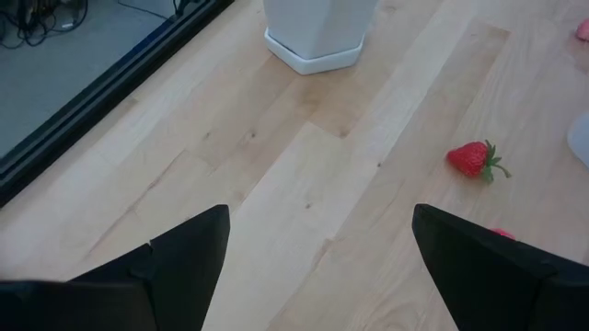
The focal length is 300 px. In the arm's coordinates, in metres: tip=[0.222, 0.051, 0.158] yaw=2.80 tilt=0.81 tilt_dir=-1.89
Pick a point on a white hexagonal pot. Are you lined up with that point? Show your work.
White hexagonal pot: at (316, 30)
Spot straight below the gripper: (314, 277)
Gap right in the image ≈ 0.007 m
Gap up in the image ≈ 0.229 m
Image right, in the arm's axes = (cos(yaw), sin(yaw)) = (cos(2.80), sin(2.80)) = (-0.942, 0.335)
Image up, in the arm's axes = (-sin(yaw), cos(yaw)) = (-0.335, -0.942)
Move = gap right × image right + gap up × image up = 0.007 × (-0.942, 0.335) + 0.229 × (-0.335, -0.942) = (-0.083, -0.213) m
Target = tip + move = (0.222, 0.051) + (-0.083, -0.213) = (0.139, -0.162) m
Length of the move = √((-0.083)² + (-0.213)²) = 0.229 m
Lined up (within 0.02 m)? 0.229 ≥ 0.02, so no
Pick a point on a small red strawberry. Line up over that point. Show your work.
Small red strawberry: at (473, 159)
Spot straight below the gripper: (314, 277)
Gap right in the image ≈ 0.153 m
Gap up in the image ≈ 0.101 m
Image right, in the arm's axes = (cos(yaw), sin(yaw)) = (cos(2.80), sin(2.80)) = (-0.942, 0.335)
Image up, in the arm's axes = (-sin(yaw), cos(yaw)) = (-0.335, -0.942)
Move = gap right × image right + gap up × image up = 0.153 × (-0.942, 0.335) + 0.101 × (-0.335, -0.942) = (-0.178, -0.044) m
Target = tip + move = (0.222, 0.051) + (-0.178, -0.044) = (0.044, 0.007) m
Length of the move = √((-0.178)² + (-0.044)²) = 0.183 m
Lined up before moving (within 0.02 m)? 0.183 ≥ 0.02, so no
